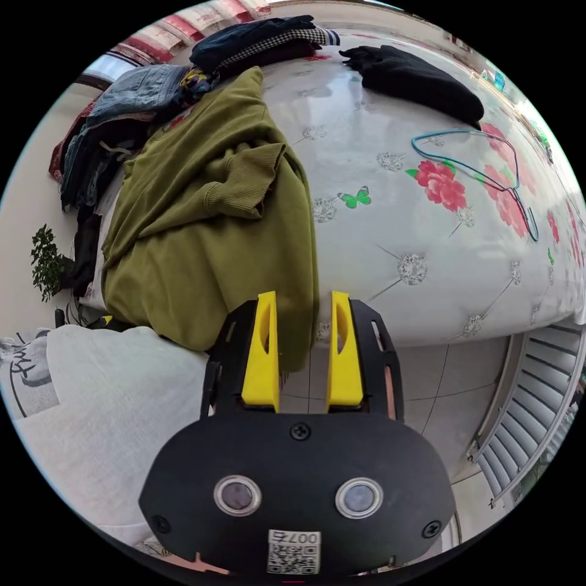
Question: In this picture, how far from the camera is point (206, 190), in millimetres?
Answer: about 175 mm

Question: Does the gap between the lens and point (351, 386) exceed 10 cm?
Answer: no

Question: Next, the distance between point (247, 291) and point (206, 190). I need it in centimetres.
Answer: about 14.4 cm

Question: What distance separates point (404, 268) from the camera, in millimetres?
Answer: about 153 mm

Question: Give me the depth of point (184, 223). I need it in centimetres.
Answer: about 20.6 cm

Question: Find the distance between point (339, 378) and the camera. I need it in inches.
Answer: about 2.5 in

